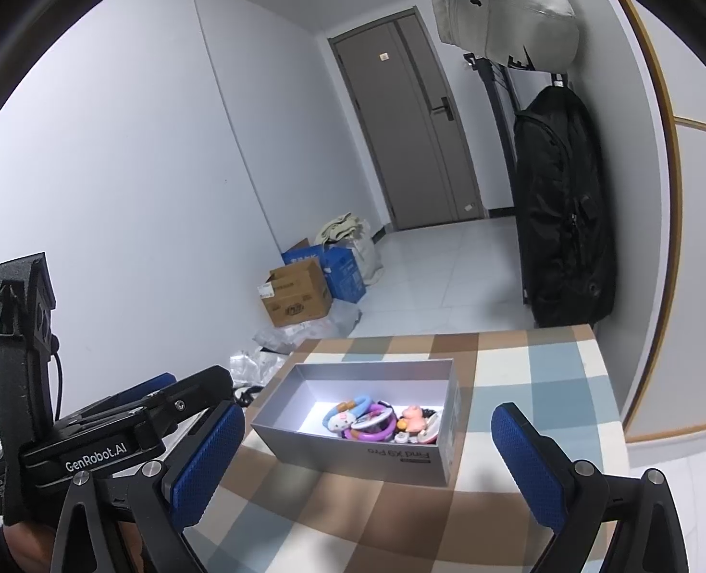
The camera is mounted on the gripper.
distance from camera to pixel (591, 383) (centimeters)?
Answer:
20.8 cm
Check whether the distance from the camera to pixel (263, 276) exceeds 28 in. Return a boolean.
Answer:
True
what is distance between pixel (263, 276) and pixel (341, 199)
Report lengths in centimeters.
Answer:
99.5 cm
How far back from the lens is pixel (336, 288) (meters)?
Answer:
1.401 m
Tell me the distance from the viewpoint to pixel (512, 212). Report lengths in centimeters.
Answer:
211.8 cm
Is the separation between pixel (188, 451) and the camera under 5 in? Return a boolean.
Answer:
True
